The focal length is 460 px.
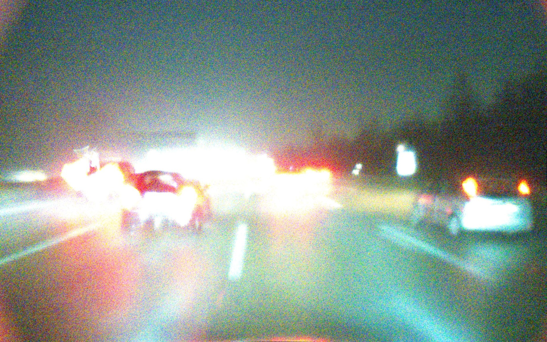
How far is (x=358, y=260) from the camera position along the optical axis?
7.75m

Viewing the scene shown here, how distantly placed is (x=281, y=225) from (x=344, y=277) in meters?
5.76

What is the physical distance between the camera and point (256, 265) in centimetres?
725

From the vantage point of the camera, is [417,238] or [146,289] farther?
[417,238]

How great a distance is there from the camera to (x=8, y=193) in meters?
16.7

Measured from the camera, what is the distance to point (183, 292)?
5.82 metres

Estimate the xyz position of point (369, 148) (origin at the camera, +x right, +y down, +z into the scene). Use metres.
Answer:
(9.67, -2.05, 48.69)

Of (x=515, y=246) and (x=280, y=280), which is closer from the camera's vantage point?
(x=280, y=280)

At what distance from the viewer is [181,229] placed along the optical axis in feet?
28.4

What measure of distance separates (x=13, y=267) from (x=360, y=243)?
6209mm

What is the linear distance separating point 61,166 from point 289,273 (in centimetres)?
1122

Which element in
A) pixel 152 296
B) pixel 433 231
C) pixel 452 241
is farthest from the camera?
pixel 433 231

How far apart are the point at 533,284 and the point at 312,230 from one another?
5765 millimetres

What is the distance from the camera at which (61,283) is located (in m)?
6.04

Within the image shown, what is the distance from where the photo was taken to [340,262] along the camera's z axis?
758cm

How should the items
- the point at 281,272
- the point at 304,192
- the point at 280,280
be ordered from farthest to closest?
the point at 304,192 → the point at 281,272 → the point at 280,280

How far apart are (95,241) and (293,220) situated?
579 cm

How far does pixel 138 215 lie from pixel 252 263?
258 cm

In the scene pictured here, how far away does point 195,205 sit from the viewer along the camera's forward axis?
28.5 ft

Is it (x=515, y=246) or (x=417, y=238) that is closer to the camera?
(x=515, y=246)

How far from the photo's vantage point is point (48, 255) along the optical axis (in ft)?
25.8

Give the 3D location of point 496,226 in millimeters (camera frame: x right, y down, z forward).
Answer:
(4190, 1069, 8830)

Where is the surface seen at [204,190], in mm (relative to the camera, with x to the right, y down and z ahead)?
(-1409, 404, 8802)
